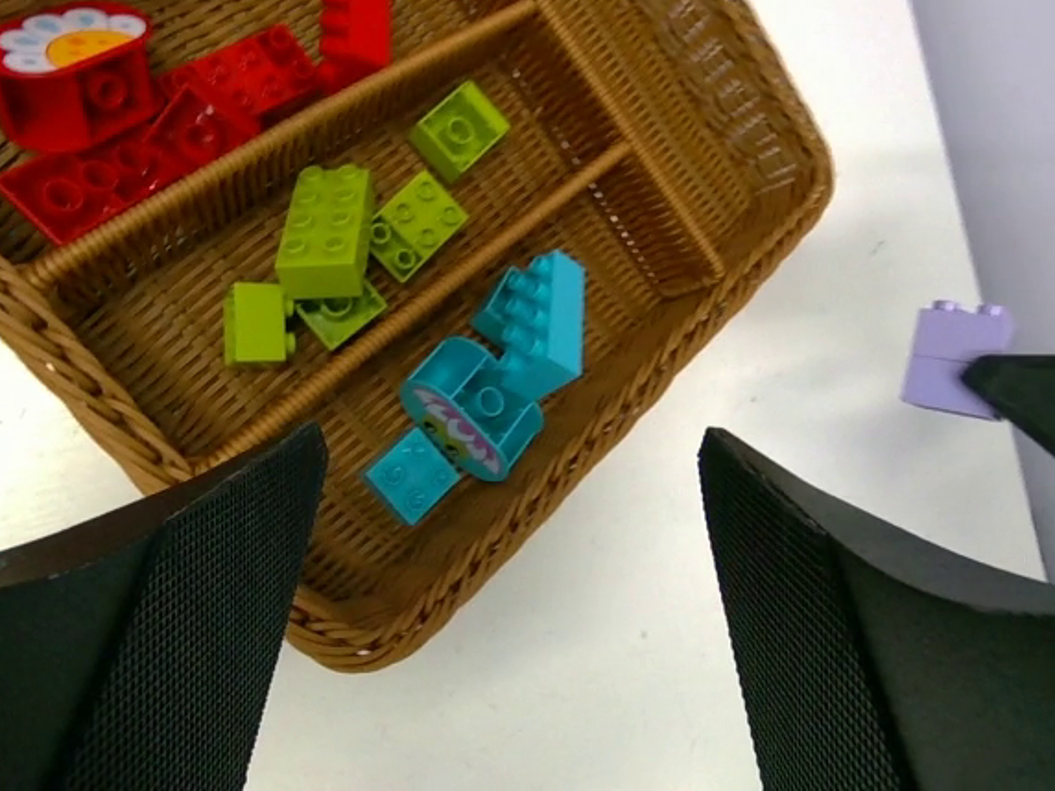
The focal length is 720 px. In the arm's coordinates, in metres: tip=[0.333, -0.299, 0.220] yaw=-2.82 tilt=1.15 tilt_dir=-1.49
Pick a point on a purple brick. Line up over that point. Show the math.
Purple brick: pixel (932, 386)
Going straight down, the gripper lands at: (313, 471)
Offset right in the image ≈ 0.201 m
Offset up in the image ≈ 0.034 m
Image right, in the arm's axes = (cos(yaw), sin(yaw)) = (cos(-2.82), sin(-2.82)) = (-0.949, -0.316)
Image up, in the arm's axes = (-sin(yaw), cos(yaw)) = (0.316, -0.949)
Move = offset right * image right + offset up * image up = 0.201 * (-0.949, -0.316) + 0.034 * (0.316, -0.949) = (-0.180, -0.096) m
Target = tip + move = (0.333, -0.299) + (-0.180, -0.096) = (0.153, -0.395) m
Length of the move = sqrt((-0.180)^2 + (-0.096)^2) = 0.204 m
Lined up before moving (within 0.02 m)? 0.204 >= 0.02, so no
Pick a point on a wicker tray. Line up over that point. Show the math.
Wicker tray: pixel (661, 128)
Going straight down, the gripper lands at: (313, 471)
Offset right in the image ≈ 0.189 m
Offset up in the image ≈ 0.214 m
Image right, in the arm's axes = (cos(yaw), sin(yaw)) = (cos(-2.82), sin(-2.82)) = (-0.949, -0.316)
Image up, in the arm's axes = (-sin(yaw), cos(yaw)) = (0.316, -0.949)
Move = offset right * image right + offset up * image up = 0.189 * (-0.949, -0.316) + 0.214 * (0.316, -0.949) = (-0.112, -0.263) m
Target = tip + move = (0.333, -0.299) + (-0.112, -0.263) = (0.221, -0.562) m
Length of the move = sqrt((-0.112)^2 + (-0.263)^2) = 0.286 m
Lined up before moving (within 0.02 m)? 0.286 >= 0.02, so no
